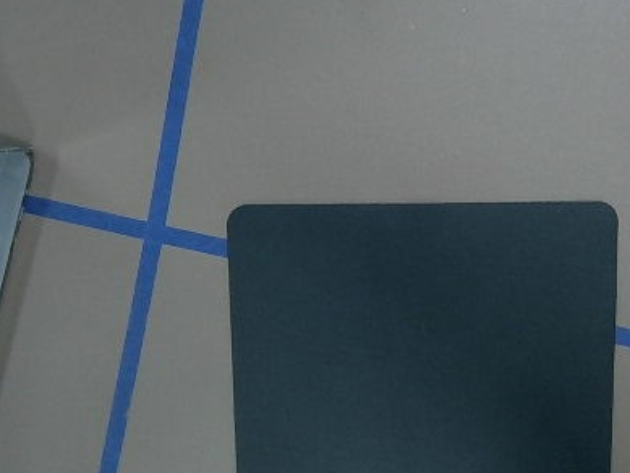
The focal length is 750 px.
depth from camera for the spot at pixel column 525, row 143
Round it.
=> 39 centimetres
What's the camera's distance to the spot at pixel column 182, row 467? Round it.
=> 43 centimetres
How far into the scene is the spot at pixel column 321, row 370, counting from the camera? Round it.
=> 42 centimetres
Could you estimate how far the spot at pixel column 34, row 413 is from the camera? Round it.
=> 44 centimetres
I'd like the distance from the camera to the spot at pixel column 361, row 109. Round it.
=> 39 centimetres
